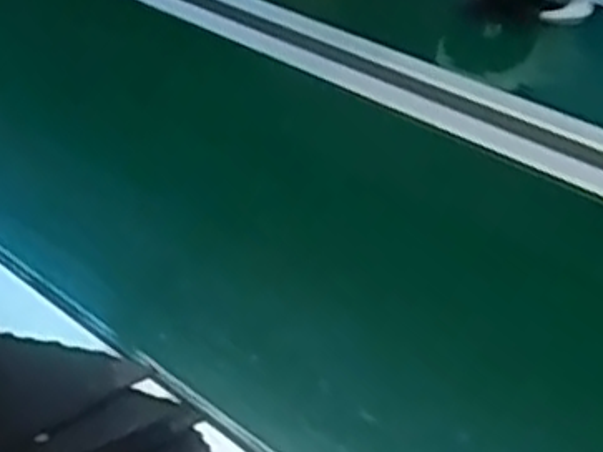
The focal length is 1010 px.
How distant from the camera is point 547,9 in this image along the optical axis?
114.4cm

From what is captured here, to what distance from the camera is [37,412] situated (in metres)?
0.410

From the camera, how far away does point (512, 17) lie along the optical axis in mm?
1154

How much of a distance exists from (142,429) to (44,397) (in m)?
0.043

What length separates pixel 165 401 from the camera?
0.432m

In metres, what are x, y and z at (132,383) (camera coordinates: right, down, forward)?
(-0.073, 0.068, 0.437)

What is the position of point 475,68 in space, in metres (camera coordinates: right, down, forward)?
(0.203, -0.184, 1.189)

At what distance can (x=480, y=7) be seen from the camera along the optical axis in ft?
3.886

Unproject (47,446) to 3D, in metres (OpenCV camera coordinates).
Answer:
(-0.101, 0.087, 0.398)

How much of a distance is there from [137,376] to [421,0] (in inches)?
57.19

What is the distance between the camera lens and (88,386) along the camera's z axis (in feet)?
1.412

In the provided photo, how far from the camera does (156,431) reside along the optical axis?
0.420m

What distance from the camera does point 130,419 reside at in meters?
0.418

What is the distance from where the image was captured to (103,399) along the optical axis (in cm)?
42.6
